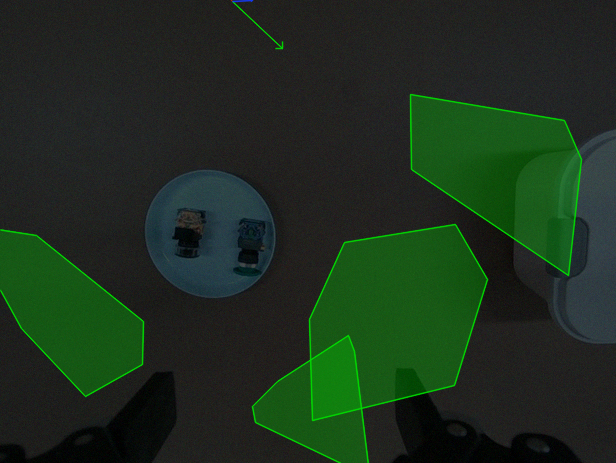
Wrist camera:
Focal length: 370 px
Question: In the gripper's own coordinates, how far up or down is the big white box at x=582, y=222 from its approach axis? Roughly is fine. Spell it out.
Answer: up fifty-six millimetres

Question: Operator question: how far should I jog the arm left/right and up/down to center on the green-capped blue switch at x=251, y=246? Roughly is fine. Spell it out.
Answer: left seventy-two millimetres, then up seventeen millimetres

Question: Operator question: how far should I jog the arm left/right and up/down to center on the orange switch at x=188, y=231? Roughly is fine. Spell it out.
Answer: left one hundred fifty-eight millimetres, then up thirty-seven millimetres

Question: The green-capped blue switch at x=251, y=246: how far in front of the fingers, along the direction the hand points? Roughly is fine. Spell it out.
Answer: three hundred fifty-two millimetres

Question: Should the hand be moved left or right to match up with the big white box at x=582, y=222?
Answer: right

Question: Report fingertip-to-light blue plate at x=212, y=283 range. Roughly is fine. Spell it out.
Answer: four hundred ten millimetres

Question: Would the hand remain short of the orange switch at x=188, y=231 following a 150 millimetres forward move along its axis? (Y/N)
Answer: Y

